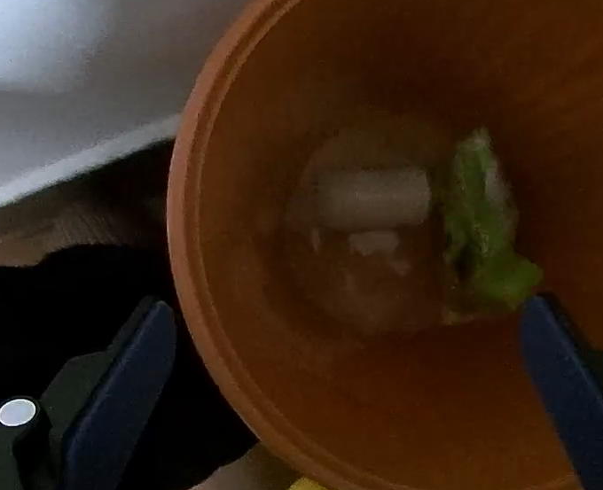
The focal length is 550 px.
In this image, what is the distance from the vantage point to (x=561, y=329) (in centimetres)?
9.1

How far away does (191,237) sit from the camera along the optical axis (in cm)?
17.5

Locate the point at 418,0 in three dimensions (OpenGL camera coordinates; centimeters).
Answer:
(5.1, 10.9, -22.2)

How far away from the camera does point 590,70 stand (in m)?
0.236

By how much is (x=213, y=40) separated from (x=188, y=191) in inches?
4.24

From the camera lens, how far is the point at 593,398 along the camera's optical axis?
7.5cm

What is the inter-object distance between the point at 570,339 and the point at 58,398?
3.42 inches

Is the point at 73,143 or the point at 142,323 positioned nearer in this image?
the point at 142,323

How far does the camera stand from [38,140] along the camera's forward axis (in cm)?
28.9

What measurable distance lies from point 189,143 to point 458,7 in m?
0.147

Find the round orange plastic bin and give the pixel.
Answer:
(599,182)

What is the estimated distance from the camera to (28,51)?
0.189 m

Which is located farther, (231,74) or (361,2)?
(361,2)

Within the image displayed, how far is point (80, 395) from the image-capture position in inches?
3.19

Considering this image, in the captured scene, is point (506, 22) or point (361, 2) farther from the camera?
point (506, 22)

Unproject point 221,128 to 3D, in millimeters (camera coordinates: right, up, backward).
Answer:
(-29, 40, -188)

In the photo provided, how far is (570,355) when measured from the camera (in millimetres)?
85

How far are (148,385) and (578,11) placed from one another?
0.755 ft
